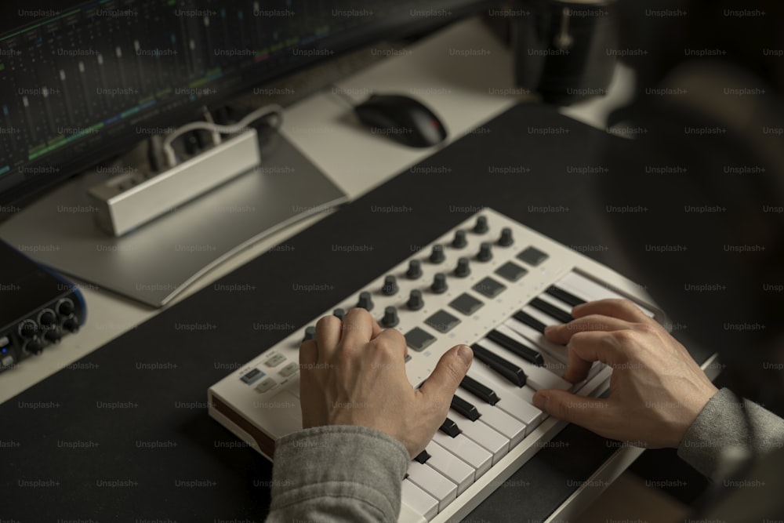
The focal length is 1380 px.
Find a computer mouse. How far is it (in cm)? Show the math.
Position in the image: (401, 120)
Edge pixels: (357, 105), (446, 136)
Size in pixels = sqrt((446 - 357)^2 + (136 - 105)^2) = 94 px
Actual size: about 8.8 cm
Depth = focal length * actual size / size in pixels = 1380 * 8.8 / 94 = 129.2 cm
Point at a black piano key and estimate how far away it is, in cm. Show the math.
Position in the image: (516, 347)
Edge pixels: (488, 332), (543, 362)
Size in pixels = sqrt((543 - 488)^2 + (362 - 332)^2) = 63 px
Actual size: about 4.7 cm
Depth = focal length * actual size / size in pixels = 1380 * 4.7 / 63 = 103.0 cm
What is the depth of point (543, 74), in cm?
132.3
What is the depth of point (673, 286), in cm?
72.6
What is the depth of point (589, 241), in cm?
115.2
